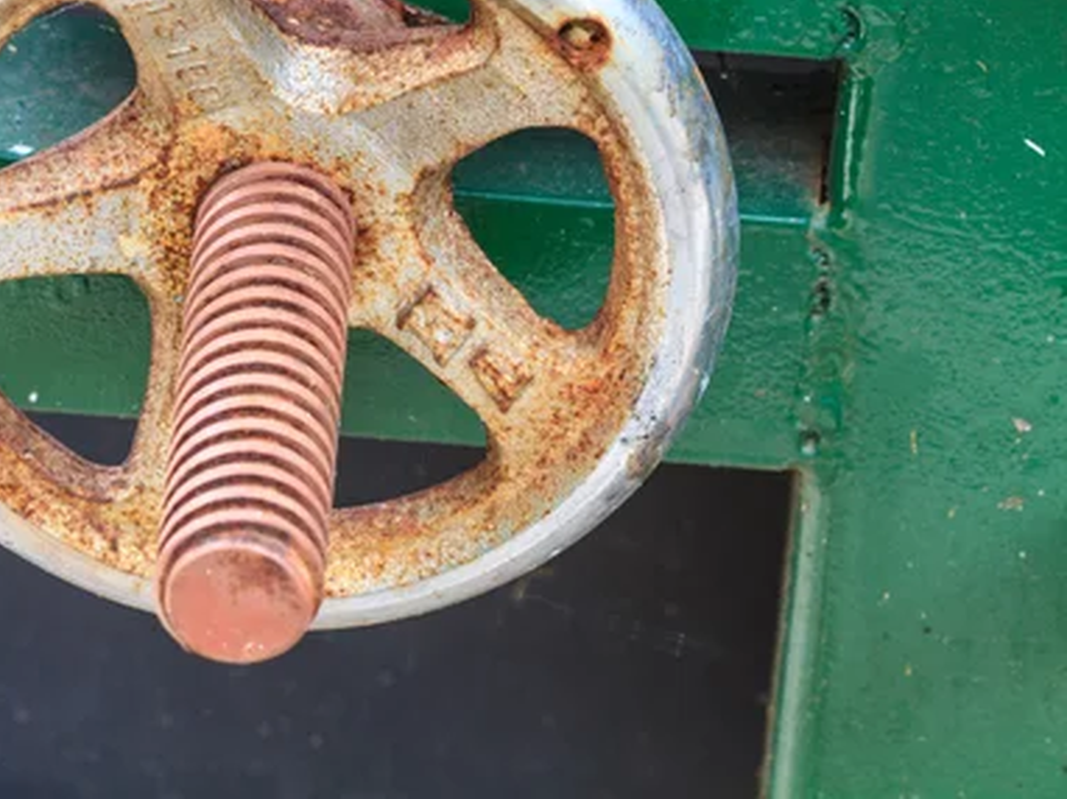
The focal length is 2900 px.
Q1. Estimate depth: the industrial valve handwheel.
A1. 635 mm.

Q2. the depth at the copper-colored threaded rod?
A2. 612 mm.

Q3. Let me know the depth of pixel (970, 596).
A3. 788 mm.

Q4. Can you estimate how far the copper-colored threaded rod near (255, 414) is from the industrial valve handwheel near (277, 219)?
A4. 48 mm.

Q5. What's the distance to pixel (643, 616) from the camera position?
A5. 925 mm.

